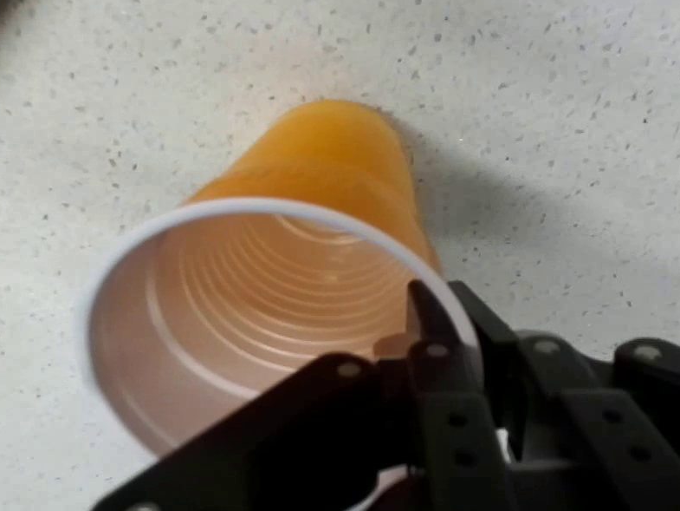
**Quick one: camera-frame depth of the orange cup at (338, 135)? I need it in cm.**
The camera sees the orange cup at (338, 135) at a depth of 19.0 cm.

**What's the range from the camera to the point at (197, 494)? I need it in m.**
The point at (197, 494) appears at a camera distance of 0.089 m.

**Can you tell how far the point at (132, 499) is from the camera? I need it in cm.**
Looking through the camera, the point at (132, 499) is about 8.8 cm away.

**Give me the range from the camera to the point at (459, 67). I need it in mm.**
The depth of the point at (459, 67) is 226 mm.

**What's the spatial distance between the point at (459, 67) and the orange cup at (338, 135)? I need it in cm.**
The direct distance between the point at (459, 67) and the orange cup at (338, 135) works out to 6.4 cm.

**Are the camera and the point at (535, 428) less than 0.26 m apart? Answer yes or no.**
yes

